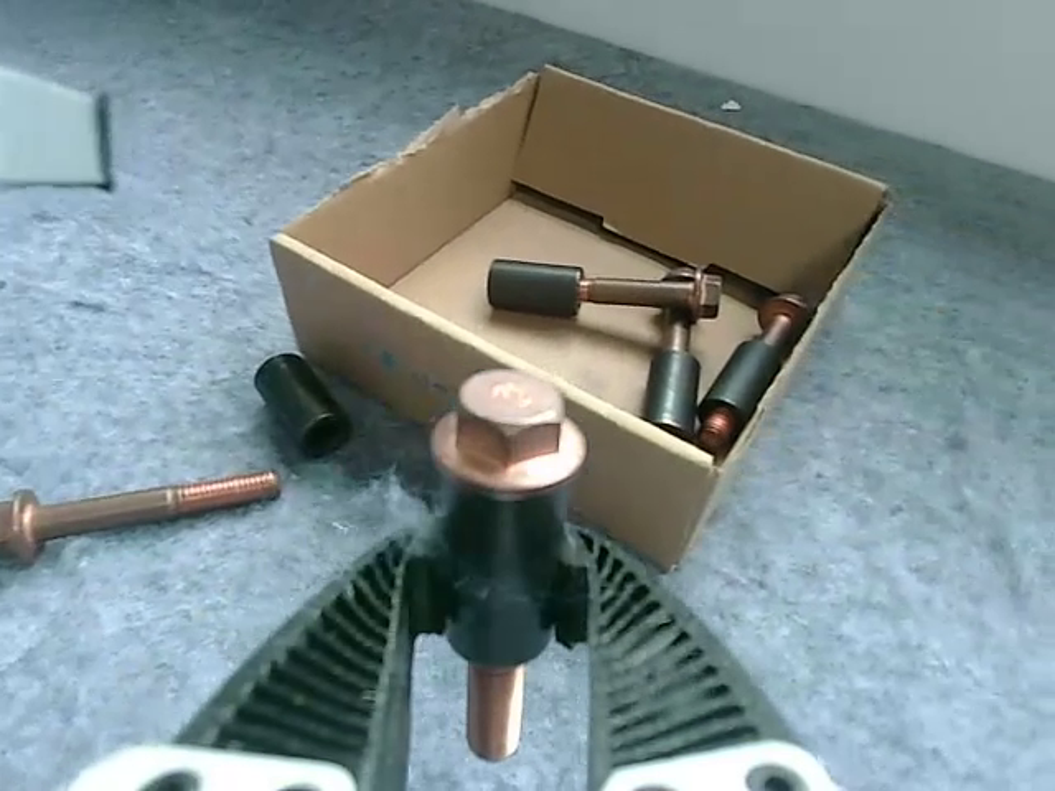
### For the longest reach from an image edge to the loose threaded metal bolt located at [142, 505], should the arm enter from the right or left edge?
right

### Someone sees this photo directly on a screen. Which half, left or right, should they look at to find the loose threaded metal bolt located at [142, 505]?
left

